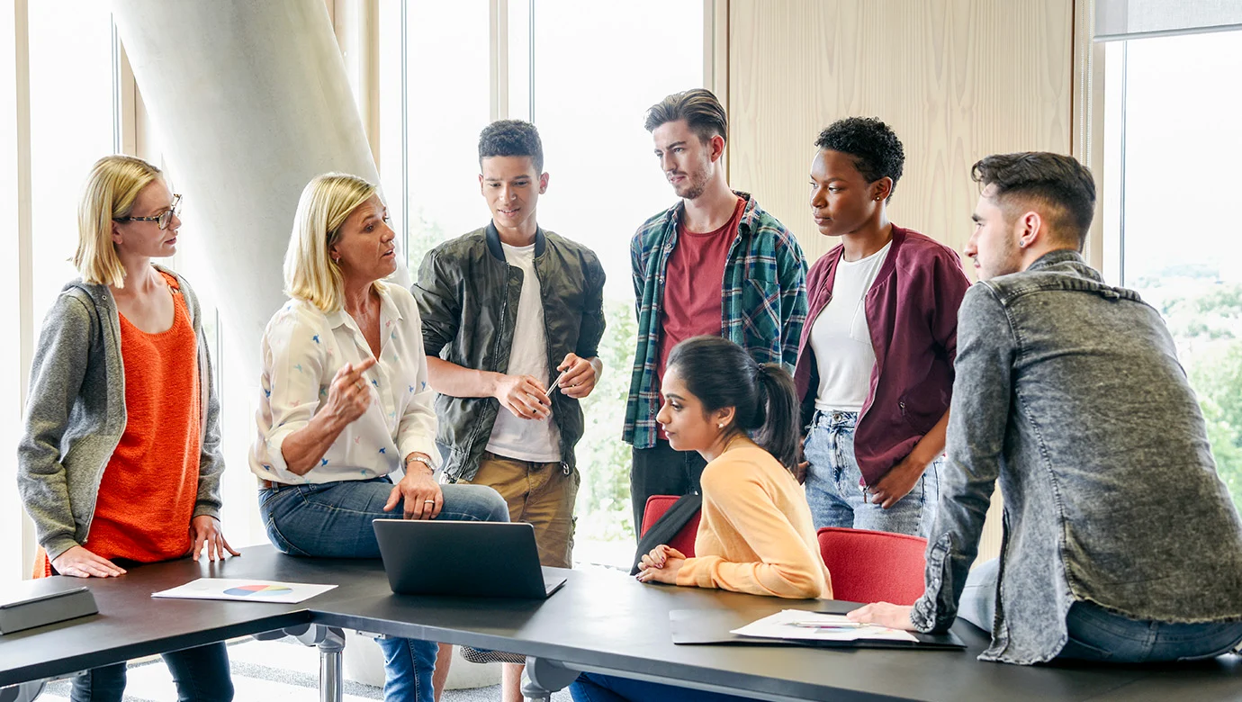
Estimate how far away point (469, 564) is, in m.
2.18
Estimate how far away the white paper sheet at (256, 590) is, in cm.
227.1
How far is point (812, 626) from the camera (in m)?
1.89
